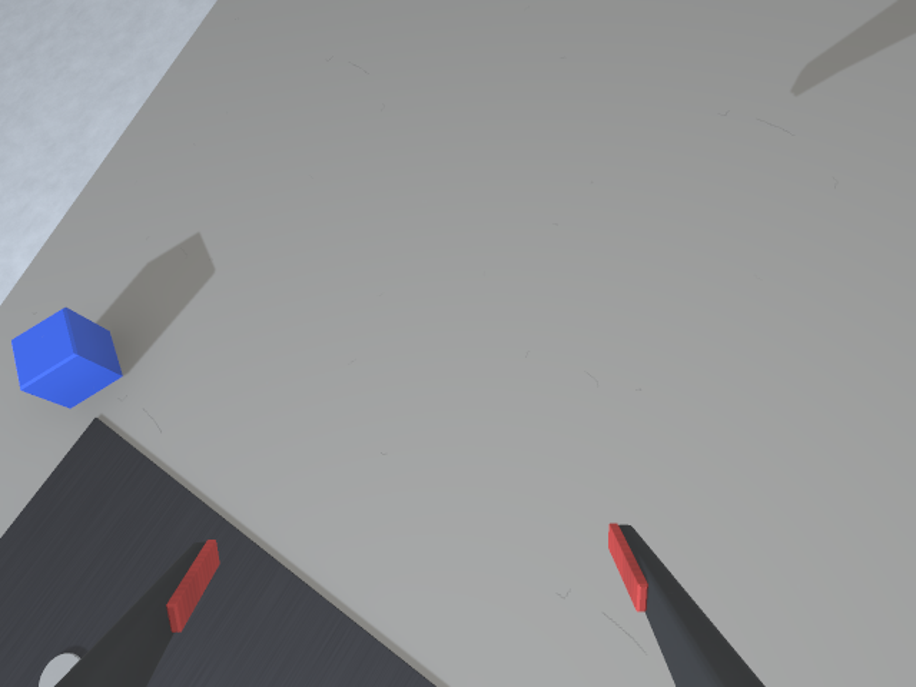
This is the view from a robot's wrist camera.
**Question:** How far apart sideways are the gripper tips and pixel (x=865, y=213), and in what direction? Measure in mm. No need to be exact. Format: JSON Use signs: + is right.
**Answer:** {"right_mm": 200}

**Question:** you need to point at the coin at (x=57, y=669) - up or down in your camera picture? Format: JSON
**Answer:** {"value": "down"}

**Question:** How far ahead of your fingertips is the coin at (x=57, y=669), counting only the way the gripper faces? Measure in mm. No need to be exact. Format: JSON
**Answer:** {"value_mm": 90}

**Question:** For the fingertips, which is closer: pixel (x=235, y=593) or the cube at (x=65, y=358)? Format: JSON
**Answer:** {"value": "pixel (x=235, y=593)"}

